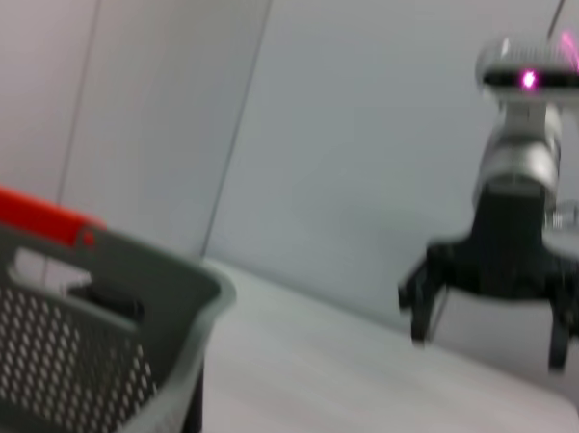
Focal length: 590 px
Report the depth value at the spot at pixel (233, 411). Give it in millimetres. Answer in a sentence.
In camera coordinates, the spot at pixel (233, 411) has a depth of 561 millimetres.
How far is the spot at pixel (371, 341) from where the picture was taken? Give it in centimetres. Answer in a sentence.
Relative to the camera, the spot at pixel (371, 341) sits at a depth of 80.4 centimetres.
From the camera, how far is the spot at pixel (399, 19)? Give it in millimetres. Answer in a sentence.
From the lens, the spot at pixel (399, 19) is about 819 millimetres away.
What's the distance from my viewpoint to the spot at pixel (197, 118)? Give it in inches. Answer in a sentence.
Looking through the camera, the spot at pixel (197, 118) is about 31.2 inches away.
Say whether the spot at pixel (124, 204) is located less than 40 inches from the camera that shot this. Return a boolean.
true
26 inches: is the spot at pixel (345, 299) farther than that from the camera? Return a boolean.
true
